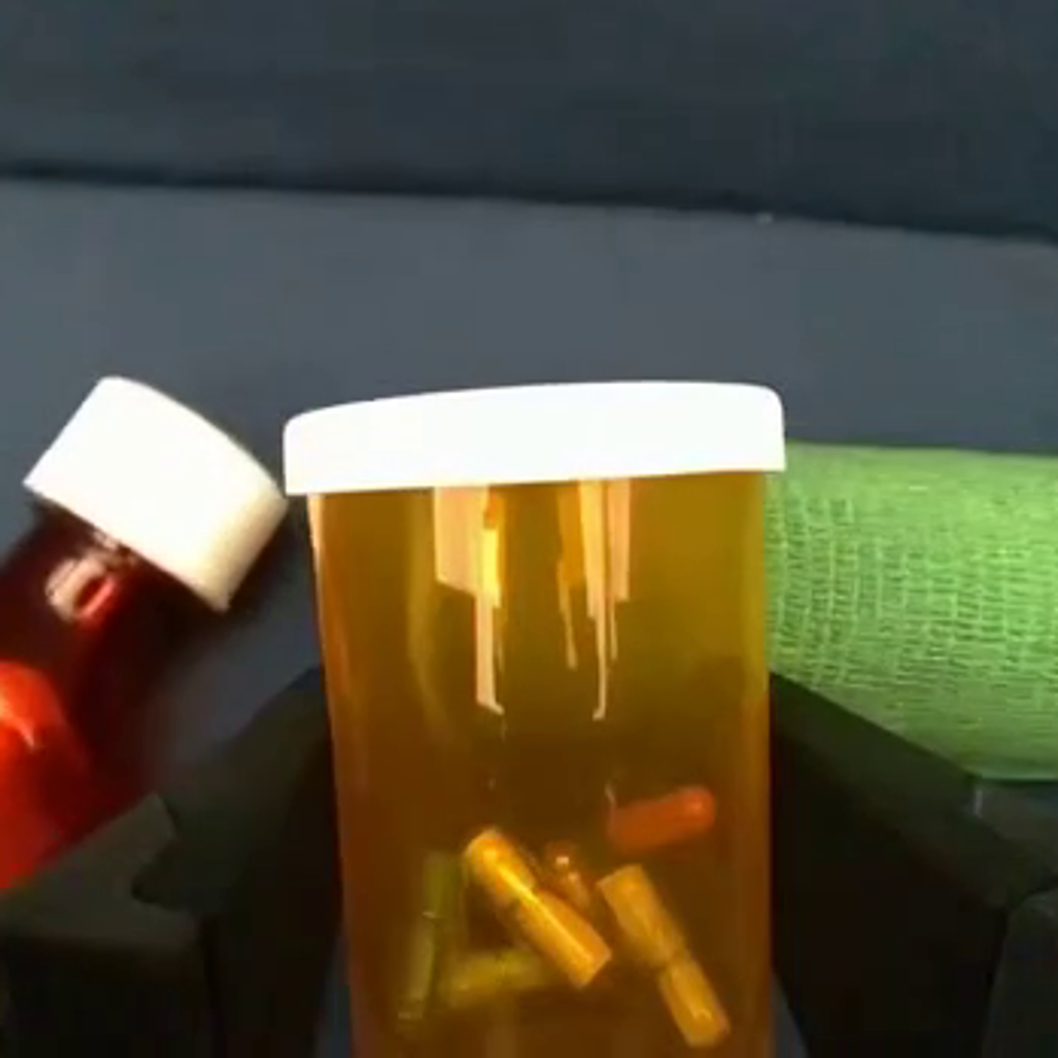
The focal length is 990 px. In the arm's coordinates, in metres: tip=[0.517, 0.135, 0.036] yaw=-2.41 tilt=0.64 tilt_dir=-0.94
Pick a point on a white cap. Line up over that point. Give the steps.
White cap: at (530, 436)
Going straight down, the gripper lands at: (521, 692)
Offset right in the image ~ -0.005 m
Offset up in the image ~ 0.015 m
Image right, in the arm's axes = (cos(yaw), sin(yaw)) = (cos(-2.41), sin(-2.41)) = (-0.744, -0.668)
Image up, in the arm's axes = (-sin(yaw), cos(yaw)) = (0.668, -0.744)
Move = offset right * image right + offset up * image up = -0.005 * (-0.744, -0.668) + 0.015 * (0.668, -0.744) = (0.014, -0.008) m
Target = tip + move = (0.517, 0.135) + (0.014, -0.008) = (0.531, 0.127) m
Length of the move = sqrt(0.014**2 + (-0.008)**2) = 0.016 m
Lined up before the move (within 0.02 m)? 0.016 < 0.02, so yes
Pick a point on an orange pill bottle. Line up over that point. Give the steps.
Orange pill bottle: at (539, 728)
Going straight down, the gripper lands at: (521, 692)
Offset right in the image ~ -0.003 m
Offset up in the image ~ -0.007 m
Image right, in the arm's axes = (cos(yaw), sin(yaw)) = (cos(-2.41), sin(-2.41)) = (-0.744, -0.668)
Image up, in the arm's axes = (-sin(yaw), cos(yaw)) = (0.668, -0.744)
Move = offset right * image right + offset up * image up = -0.003 * (-0.744, -0.668) + (-0.007) * (0.668, -0.744) = (-0.002, 0.007) m
Target = tip + move = (0.517, 0.135) + (-0.002, 0.007) = (0.515, 0.142) m
Length of the move = sqrt((-0.002)**2 + 0.007**2) = 0.007 m
Lined up before the move (within 0.02 m)? 0.007 < 0.02, so yes
